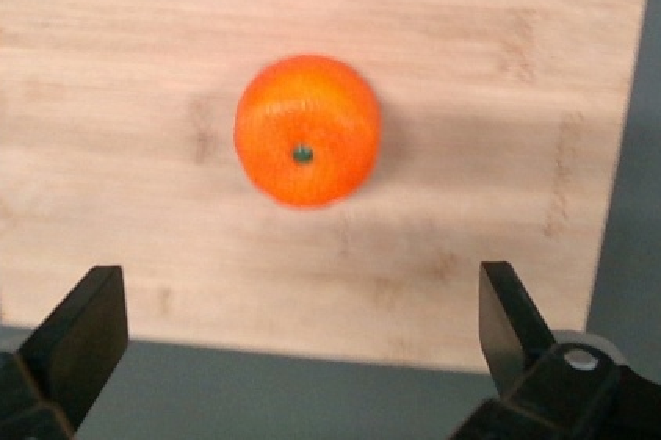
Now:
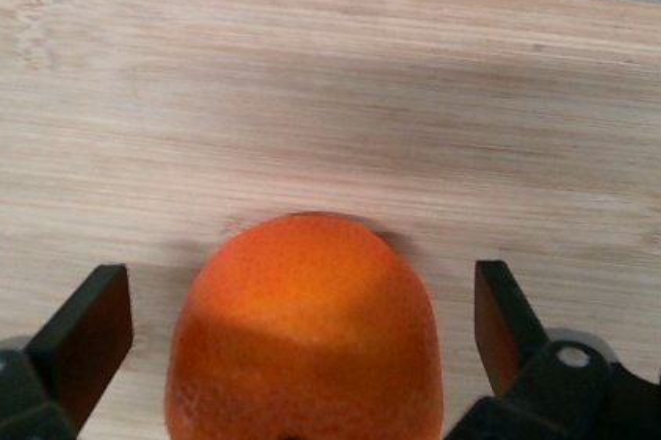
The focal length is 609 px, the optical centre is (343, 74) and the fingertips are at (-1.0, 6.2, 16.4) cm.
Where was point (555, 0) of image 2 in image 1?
out of view
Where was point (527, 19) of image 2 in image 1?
out of view
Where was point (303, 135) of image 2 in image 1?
[303, 13]
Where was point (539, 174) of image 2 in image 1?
[436, 31]
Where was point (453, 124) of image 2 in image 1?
[386, 3]
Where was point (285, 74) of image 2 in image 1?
out of view
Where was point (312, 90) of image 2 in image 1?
out of view
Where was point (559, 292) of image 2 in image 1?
[454, 103]
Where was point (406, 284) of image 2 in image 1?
[365, 96]
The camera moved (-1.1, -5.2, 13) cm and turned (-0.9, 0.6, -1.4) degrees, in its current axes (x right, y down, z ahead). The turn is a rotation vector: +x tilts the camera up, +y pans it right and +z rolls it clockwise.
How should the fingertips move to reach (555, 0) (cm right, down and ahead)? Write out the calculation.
In image 1: out of view, so can't triangulate
Estimated depth ≈ 15.8 cm
Right of the camera = (x - centre x) × depth / focal length = (555 - 343) × 15.8 / 609 = 5.5 cm
Down from the camera = (y - centre y) × depth / focal length = (0 - 74) × 15.8 / 609 = -1.9 cm
From the fingertips = (right, down, depth) - fingertips = (5.5, -1.9, 15.8) - (-1.0, 6.2, 16.4) = (6.5, -8.1, -0.6) cm
Is that point where the fingertips would close? no
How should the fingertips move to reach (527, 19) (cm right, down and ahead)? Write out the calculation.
In image 1: out of view, so can't triangulate
Estimated depth ≈ 15.8 cm
Right of the camera = (x - centre x) × depth / focal length = (527 - 343) × 15.8 / 609 = 4.8 cm
Down from the camera = (y - centre y) × depth / focal length = (19 - 74) × 15.8 / 609 = -1.4 cm
From the fingertips = (right, down, depth) - fingertips = (4.8, -1.4, 15.8) - (-1.0, 6.2, 16.4) = (5.8, -7.6, -0.6) cm
Is that point where the fingertips would close? no
